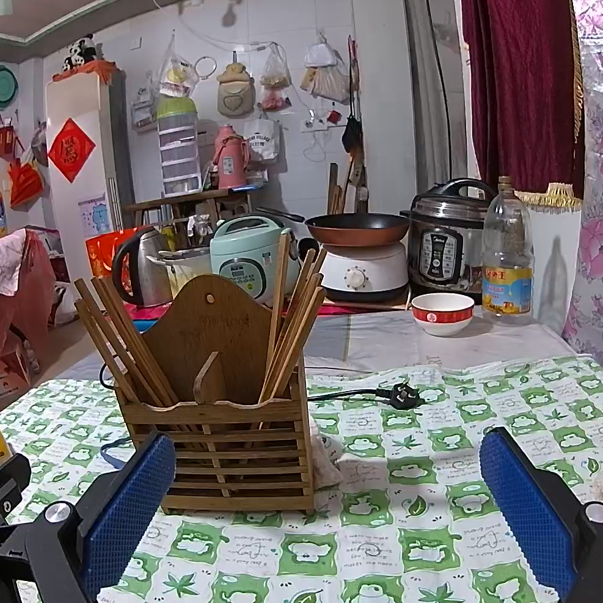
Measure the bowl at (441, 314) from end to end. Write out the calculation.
True size ≈ 11.0 cm
Edges: (413, 314), (473, 314)
Size in the image = 473 - 413 = 60 px
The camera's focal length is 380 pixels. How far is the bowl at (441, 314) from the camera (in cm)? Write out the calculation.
Distance = focal length · true size / size in the image = 380 · 11.0 / 60 = 69.7 cm
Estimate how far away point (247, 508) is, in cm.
28.9
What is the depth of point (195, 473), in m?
0.28
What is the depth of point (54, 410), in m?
0.47
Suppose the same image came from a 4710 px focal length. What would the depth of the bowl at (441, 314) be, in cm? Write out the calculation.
Distance = focal length · true size / size in the image = 4710 · 11.0 / 60 = 863.5 cm
